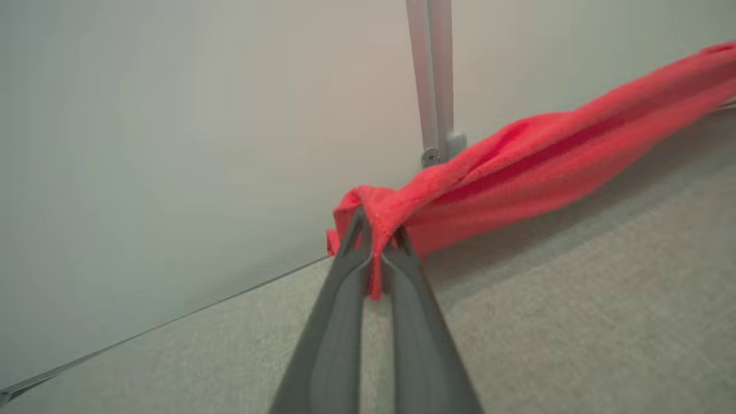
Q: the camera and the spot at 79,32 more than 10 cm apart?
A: Yes.
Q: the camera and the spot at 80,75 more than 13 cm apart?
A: Yes.
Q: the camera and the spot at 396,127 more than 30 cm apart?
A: Yes.
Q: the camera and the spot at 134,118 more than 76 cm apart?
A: No.
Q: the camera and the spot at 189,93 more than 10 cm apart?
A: Yes.
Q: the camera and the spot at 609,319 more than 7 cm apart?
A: Yes.
